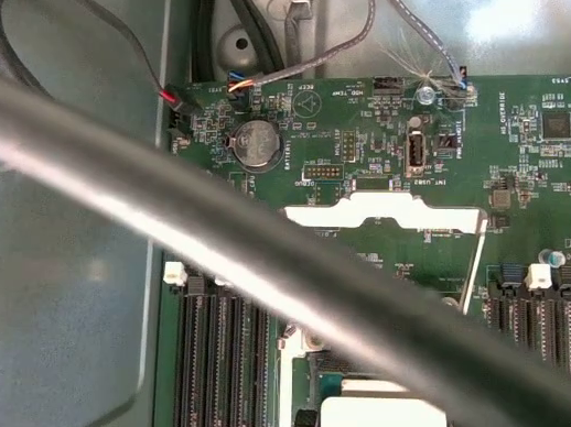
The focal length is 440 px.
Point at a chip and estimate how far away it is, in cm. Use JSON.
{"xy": [556, 121], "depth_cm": 17.5}
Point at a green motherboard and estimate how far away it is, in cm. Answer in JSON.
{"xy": [540, 165], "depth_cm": 17.4}
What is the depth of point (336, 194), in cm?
18.1
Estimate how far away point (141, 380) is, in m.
0.174
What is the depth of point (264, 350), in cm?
17.5
